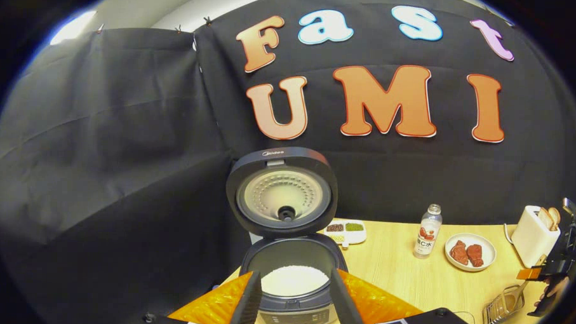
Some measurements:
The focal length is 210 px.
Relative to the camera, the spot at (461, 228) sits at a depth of 51.9 centimeters.
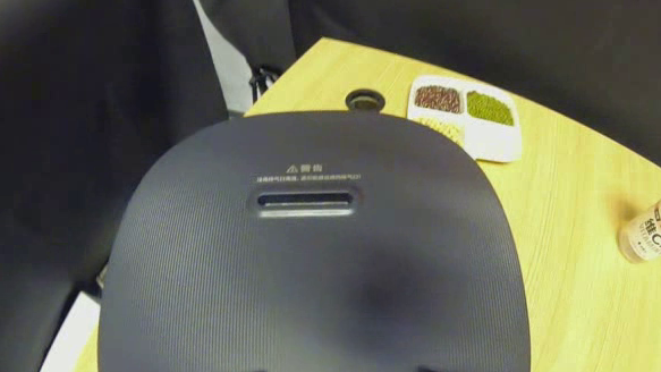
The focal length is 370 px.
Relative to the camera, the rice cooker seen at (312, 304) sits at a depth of 14.5 centimeters.
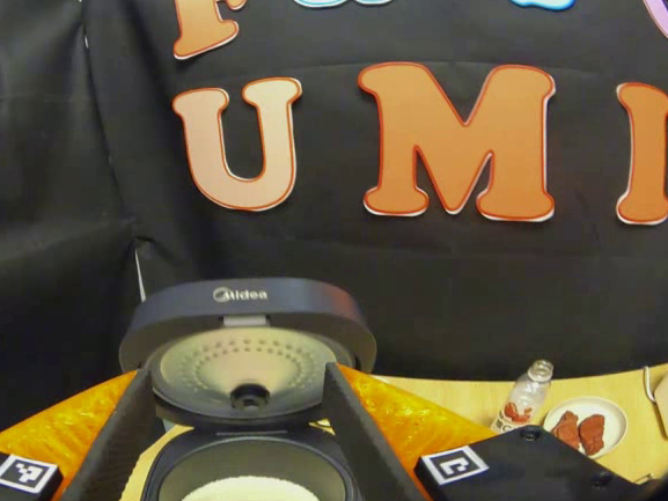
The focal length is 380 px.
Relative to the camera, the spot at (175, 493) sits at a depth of 29.9 centimeters.
